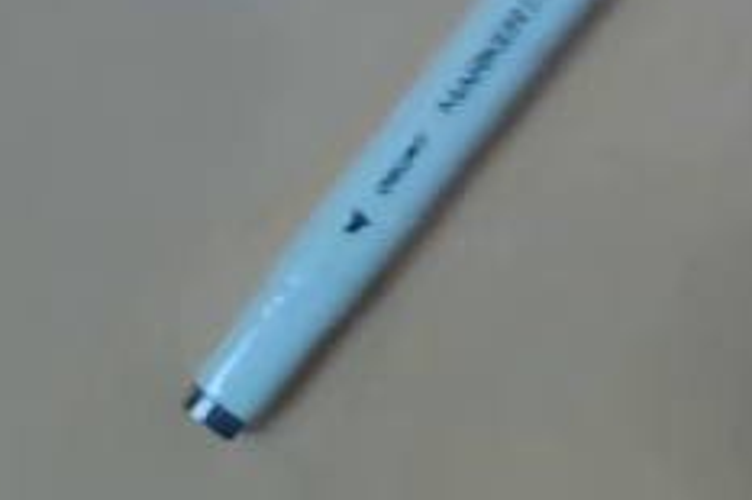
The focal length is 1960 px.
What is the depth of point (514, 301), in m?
0.345
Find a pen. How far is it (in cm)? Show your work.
Position in the image: (485, 69)
Endpoints: (448, 39), (524, 99)
Span in the image = √((524 - 448)² + (99 - 39)²) = 97 px
Physical span ≈ 1.6 cm
Distance = focal length × physical span / span in the image = 1960 × 1.6 / 97 = 32.3 cm
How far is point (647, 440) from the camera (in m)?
0.345
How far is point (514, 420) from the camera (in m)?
0.347
